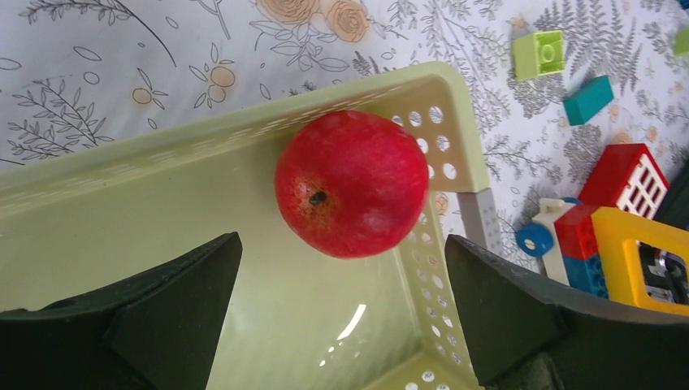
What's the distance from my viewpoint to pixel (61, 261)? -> Roughly 17.1 cm
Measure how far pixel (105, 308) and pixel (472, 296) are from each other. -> Roughly 10.4 cm
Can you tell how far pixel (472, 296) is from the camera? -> Roughly 11.8 cm
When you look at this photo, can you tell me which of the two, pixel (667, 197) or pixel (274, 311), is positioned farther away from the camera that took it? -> Pixel (667, 197)
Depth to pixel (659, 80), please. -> Roughly 37.3 cm
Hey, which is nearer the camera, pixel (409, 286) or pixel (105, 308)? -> Pixel (105, 308)
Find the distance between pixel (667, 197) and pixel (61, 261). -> Roughly 53.4 cm
